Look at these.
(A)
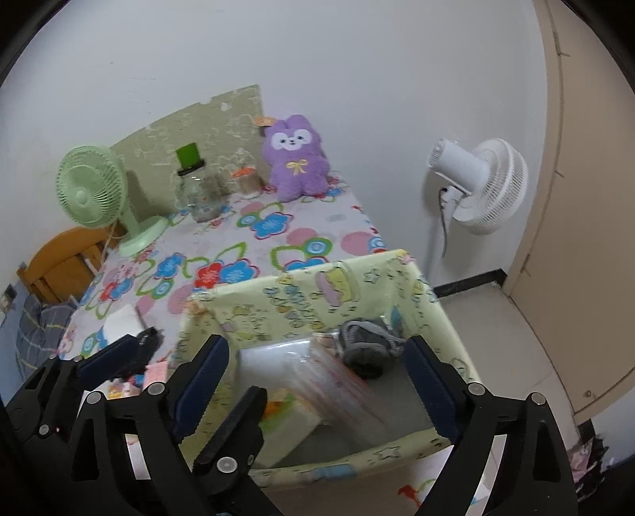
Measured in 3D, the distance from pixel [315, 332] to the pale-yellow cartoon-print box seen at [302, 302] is 4.2 cm.
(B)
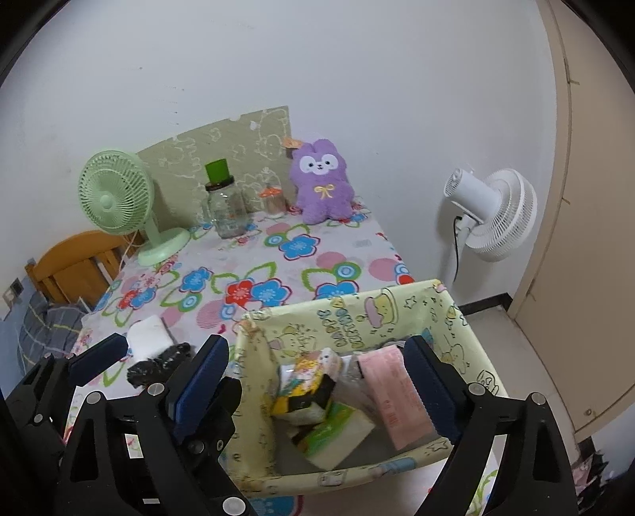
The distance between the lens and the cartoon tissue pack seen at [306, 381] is 21.1 cm.
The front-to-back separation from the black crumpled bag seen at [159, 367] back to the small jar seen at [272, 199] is 32.6 cm.
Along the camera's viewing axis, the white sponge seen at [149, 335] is 31.3 cm out.
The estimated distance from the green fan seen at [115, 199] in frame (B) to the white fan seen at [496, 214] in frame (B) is 93.6 cm.
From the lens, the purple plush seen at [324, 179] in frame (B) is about 53.5 cm away.
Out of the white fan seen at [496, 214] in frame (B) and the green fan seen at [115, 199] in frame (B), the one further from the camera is the white fan.
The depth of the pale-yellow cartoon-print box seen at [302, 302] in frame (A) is 21.4 cm.
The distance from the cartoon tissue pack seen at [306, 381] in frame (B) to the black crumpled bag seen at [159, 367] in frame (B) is 20.6 cm.
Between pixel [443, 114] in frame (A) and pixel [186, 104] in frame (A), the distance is 72.5 cm.
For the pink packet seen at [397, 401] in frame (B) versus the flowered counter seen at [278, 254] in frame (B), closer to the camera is the pink packet.
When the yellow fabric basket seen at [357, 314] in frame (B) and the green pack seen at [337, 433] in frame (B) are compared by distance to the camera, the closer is the green pack.
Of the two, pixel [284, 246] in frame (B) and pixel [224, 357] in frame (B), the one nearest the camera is pixel [224, 357] in frame (B).
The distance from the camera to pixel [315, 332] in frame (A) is 23.7 cm.
